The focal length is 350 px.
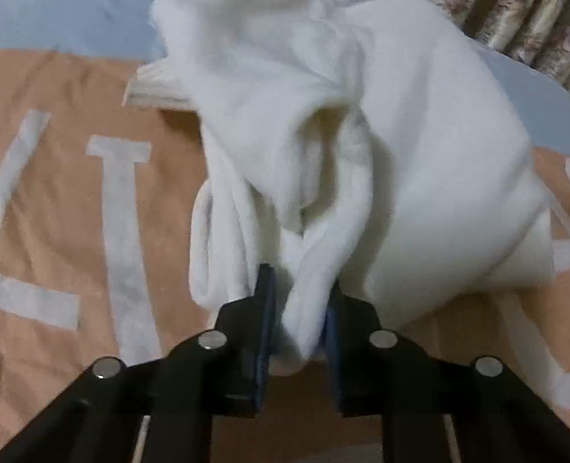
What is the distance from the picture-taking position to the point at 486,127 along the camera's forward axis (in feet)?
0.497

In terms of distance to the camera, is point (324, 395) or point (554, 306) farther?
point (554, 306)

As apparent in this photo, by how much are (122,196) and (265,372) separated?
0.325 ft

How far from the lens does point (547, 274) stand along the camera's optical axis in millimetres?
146

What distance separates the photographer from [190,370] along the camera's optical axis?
0.071 m

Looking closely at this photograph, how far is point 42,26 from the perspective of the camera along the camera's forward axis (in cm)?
18.8

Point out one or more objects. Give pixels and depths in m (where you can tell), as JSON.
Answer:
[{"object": "bed", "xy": [8, 208], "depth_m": 0.118}, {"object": "white garment", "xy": [349, 151]}]

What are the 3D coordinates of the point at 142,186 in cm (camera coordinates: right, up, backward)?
(-6.3, 1.8, -14.3)

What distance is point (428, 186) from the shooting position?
14.0cm

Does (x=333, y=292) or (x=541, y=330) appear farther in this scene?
(x=541, y=330)

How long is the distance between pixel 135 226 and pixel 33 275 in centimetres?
4.8

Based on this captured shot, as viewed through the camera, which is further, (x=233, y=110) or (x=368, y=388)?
(x=233, y=110)

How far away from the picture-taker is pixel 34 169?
0.431ft

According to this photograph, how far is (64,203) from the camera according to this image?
12.8cm

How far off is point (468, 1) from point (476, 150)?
53.5cm

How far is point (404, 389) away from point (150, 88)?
0.529 ft

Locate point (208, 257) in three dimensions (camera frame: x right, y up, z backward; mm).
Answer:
(-29, -10, -132)

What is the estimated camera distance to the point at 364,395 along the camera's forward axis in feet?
0.226
